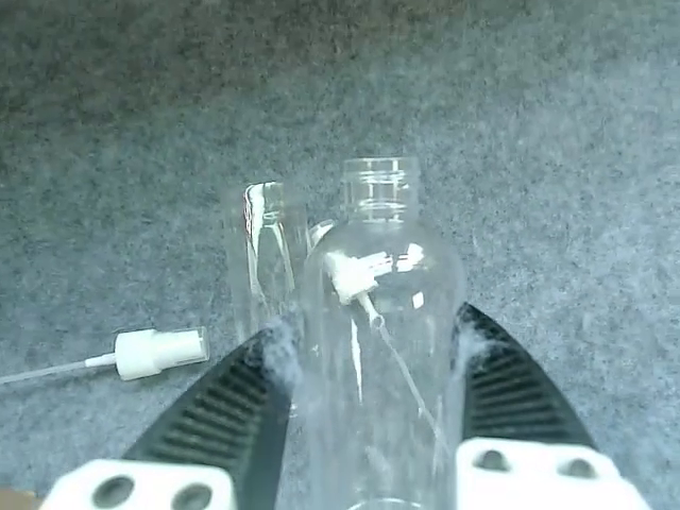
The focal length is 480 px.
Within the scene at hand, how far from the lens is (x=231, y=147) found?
273 millimetres

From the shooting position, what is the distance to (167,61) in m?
0.280

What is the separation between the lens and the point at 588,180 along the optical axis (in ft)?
0.904

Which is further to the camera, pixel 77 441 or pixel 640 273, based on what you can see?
pixel 640 273

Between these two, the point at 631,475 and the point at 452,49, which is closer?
the point at 631,475

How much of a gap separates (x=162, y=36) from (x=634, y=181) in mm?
287

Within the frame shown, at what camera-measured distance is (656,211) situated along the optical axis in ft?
0.897

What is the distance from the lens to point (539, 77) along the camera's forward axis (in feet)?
0.937

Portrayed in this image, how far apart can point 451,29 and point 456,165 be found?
85 mm

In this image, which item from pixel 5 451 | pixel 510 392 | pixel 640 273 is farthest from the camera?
pixel 640 273

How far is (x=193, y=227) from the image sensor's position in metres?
0.264

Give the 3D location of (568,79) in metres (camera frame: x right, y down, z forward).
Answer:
(0.137, -0.104, 0.286)

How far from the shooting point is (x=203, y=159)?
0.889 ft

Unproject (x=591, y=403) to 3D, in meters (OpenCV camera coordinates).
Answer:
(0.133, 0.078, 0.253)

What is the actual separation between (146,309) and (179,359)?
0.117 feet

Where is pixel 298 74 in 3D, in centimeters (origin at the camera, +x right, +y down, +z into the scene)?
(-2.4, -10.5, 28.1)

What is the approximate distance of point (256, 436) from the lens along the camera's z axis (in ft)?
0.295

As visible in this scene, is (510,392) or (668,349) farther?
(668,349)

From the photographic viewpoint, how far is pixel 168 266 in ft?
0.853

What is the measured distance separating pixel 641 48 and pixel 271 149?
0.232 metres

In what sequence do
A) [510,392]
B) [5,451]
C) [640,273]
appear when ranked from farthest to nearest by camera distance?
1. [640,273]
2. [5,451]
3. [510,392]

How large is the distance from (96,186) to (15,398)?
0.118 meters

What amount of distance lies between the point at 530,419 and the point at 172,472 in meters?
0.063
